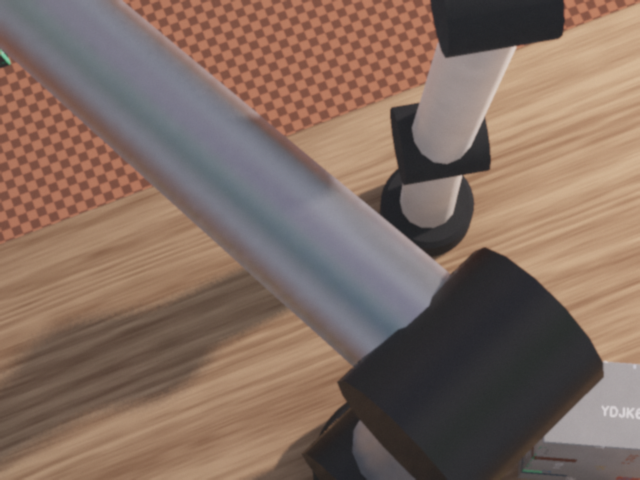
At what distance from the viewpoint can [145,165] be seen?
3.446 ft

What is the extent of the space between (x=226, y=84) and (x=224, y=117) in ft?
4.92

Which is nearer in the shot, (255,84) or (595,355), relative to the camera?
(595,355)

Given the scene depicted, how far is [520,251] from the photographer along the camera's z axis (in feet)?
4.84

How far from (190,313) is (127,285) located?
0.06 meters

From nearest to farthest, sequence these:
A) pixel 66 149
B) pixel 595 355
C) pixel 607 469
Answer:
pixel 595 355 < pixel 607 469 < pixel 66 149

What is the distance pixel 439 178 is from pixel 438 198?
72 millimetres

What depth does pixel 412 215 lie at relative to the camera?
4.678ft

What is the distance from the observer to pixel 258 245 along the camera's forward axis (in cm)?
99.5

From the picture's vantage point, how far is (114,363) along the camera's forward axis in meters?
1.45

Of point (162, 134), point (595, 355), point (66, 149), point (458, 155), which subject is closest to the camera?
point (595, 355)

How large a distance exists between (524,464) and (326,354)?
184 millimetres

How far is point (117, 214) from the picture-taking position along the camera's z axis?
1483mm

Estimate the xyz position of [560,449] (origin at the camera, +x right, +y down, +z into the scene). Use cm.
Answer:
(17.0, 14.8, 128.3)

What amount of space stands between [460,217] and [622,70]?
0.20 m

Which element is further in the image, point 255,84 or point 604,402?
point 255,84

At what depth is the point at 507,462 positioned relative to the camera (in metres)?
0.93

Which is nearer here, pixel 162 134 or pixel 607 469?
pixel 162 134

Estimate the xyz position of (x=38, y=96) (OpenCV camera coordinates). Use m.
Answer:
(-0.390, -0.199, 2.517)

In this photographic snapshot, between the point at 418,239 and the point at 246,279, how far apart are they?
0.472ft

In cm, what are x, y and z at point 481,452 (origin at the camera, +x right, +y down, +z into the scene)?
(8.1, 10.7, 91.1)

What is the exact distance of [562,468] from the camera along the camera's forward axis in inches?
53.62

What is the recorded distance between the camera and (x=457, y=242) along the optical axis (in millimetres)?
1460
